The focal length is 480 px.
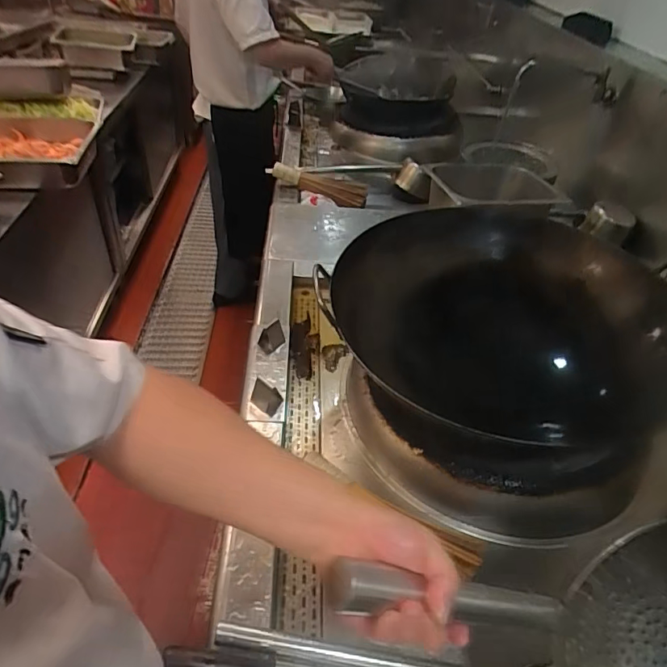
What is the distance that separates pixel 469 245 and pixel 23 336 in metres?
0.852

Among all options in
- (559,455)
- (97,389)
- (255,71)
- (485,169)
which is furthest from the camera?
(255,71)

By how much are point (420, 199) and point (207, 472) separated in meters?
1.331

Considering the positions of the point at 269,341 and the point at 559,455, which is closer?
the point at 559,455

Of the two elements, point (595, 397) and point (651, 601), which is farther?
point (595, 397)

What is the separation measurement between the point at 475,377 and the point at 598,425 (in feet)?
0.590

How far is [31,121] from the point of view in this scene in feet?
4.837

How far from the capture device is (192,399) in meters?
0.383

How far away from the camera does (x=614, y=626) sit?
488 millimetres

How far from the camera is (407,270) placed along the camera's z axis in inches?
38.81

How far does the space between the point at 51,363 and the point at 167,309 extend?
2076mm

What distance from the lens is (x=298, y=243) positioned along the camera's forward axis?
4.323 ft

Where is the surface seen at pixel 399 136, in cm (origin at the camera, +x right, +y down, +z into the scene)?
(24.3, -73.0, 178.6)

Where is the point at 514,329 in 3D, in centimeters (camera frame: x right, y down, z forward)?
(31.7, -0.6, 84.5)

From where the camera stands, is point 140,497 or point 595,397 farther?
point 140,497

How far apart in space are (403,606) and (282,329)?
26.62 inches

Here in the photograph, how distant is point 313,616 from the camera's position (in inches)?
25.26

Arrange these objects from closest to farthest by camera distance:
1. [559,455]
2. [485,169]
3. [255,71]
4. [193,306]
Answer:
[559,455]
[485,169]
[255,71]
[193,306]

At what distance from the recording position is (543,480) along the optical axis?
724 mm

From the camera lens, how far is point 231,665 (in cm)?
52.1

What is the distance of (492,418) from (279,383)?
14.56 inches

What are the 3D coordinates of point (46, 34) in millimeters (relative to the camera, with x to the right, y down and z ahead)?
(-1137, -1184, 1912)

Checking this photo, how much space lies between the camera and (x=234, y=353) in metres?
2.248
